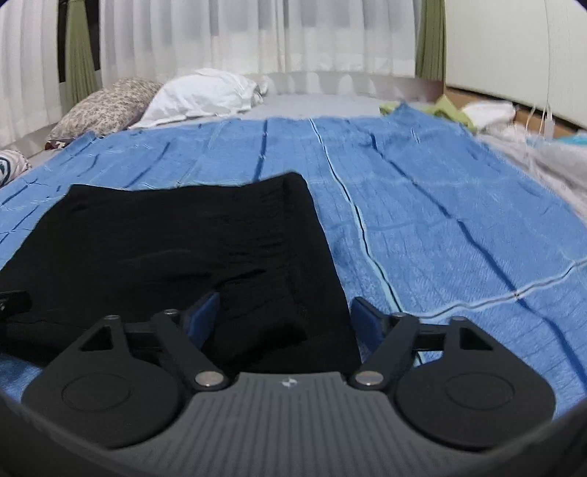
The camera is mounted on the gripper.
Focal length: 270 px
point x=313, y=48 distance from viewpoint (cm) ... 125.0
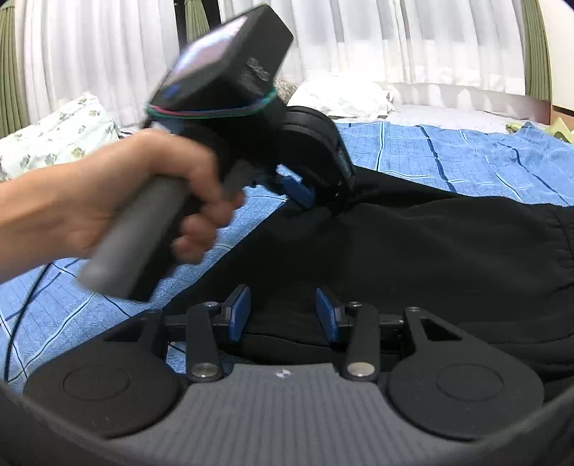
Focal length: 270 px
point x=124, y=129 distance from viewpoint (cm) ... 97.8
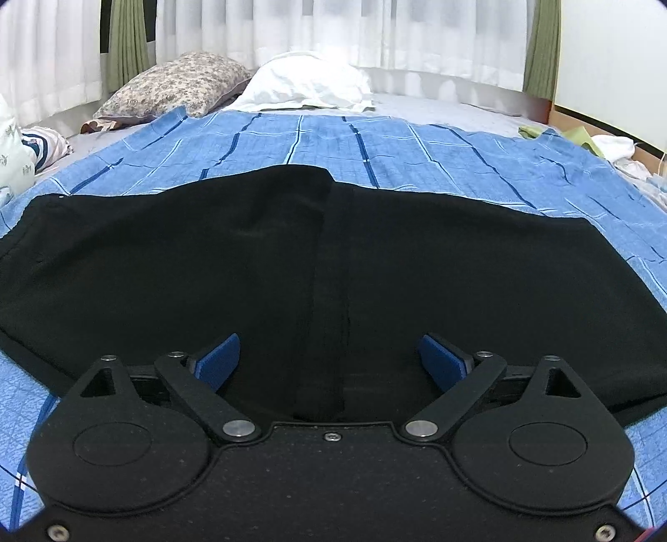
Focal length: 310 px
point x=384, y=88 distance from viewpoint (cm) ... 140.0
